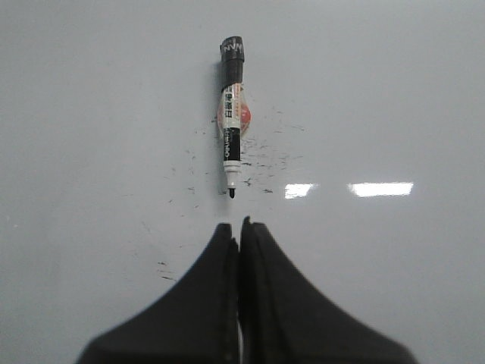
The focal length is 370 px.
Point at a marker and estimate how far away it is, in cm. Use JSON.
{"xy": [233, 114], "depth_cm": 31.3}
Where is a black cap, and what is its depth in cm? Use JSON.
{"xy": [231, 48], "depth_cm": 31.6}
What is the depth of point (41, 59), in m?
0.35
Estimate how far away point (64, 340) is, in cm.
32.6
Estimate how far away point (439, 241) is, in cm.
32.0
